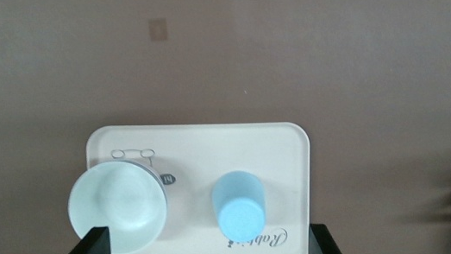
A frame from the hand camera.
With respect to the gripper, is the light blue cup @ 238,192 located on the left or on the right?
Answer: right
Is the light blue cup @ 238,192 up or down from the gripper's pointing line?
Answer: down
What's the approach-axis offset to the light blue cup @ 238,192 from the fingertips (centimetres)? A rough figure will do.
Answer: 24 centimetres
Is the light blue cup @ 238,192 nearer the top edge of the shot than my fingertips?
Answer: yes
